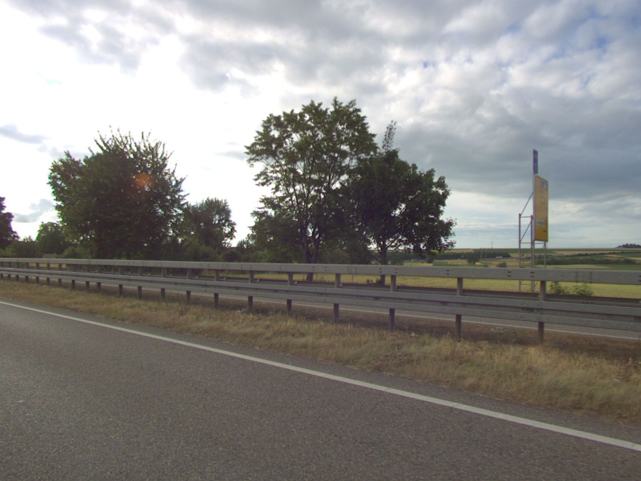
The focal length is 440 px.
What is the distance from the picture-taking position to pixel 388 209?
21564 mm

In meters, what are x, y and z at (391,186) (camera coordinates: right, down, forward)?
(3.45, -2.57, 22.02)

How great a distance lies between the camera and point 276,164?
26.1m

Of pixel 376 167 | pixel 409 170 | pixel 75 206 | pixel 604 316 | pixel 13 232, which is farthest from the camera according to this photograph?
pixel 13 232

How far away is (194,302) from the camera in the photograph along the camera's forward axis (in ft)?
42.8

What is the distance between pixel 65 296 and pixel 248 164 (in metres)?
14.9

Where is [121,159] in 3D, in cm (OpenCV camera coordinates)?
(-1588, -628, 3448)

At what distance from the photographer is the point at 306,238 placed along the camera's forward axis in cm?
2661

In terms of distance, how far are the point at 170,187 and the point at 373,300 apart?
3133cm

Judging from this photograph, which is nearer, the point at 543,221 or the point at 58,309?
the point at 58,309

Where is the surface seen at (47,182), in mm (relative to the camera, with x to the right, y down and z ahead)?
(-25618, -5327, 39991)

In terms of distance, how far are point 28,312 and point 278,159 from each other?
55.5 ft

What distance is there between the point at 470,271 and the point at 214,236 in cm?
5466

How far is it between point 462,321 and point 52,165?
140 feet

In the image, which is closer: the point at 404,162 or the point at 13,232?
the point at 404,162

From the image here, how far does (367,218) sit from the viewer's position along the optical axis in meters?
22.8

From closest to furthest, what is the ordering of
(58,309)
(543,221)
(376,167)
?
1. (58,309)
2. (543,221)
3. (376,167)

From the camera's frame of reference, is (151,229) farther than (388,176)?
Yes

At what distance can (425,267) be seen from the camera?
817cm

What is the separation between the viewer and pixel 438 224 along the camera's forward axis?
917 inches

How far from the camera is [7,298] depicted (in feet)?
43.3

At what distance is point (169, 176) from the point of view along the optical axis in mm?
40514

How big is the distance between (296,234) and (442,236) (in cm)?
868
